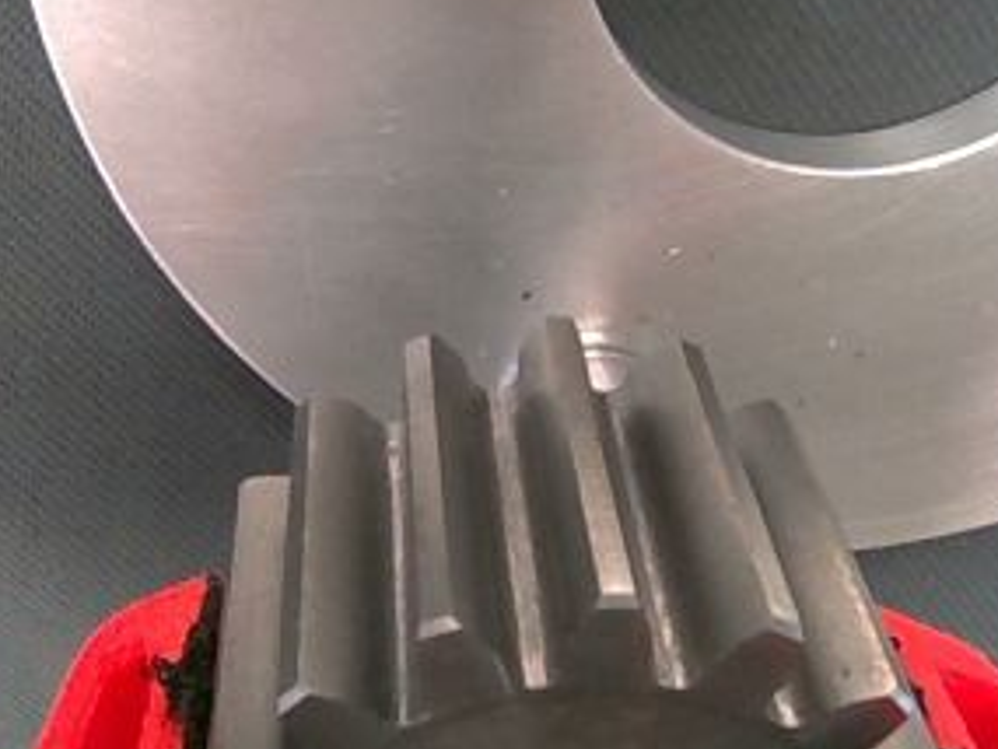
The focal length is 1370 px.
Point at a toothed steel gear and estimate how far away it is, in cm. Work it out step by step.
Position in the image: (569, 747)
Opposite edges: (211, 748), (885, 639)
Apparent size = sqrt((885 - 211)^2 + (748 - 639)^2) = 683 px
Physical size ≈ 3.7 cm
Distance = focal length * physical size / apparent size = 1370 * 3.7 / 683 = 7.4 cm
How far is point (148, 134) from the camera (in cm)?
11.3
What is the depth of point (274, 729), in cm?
7.4
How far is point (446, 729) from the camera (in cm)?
7.2
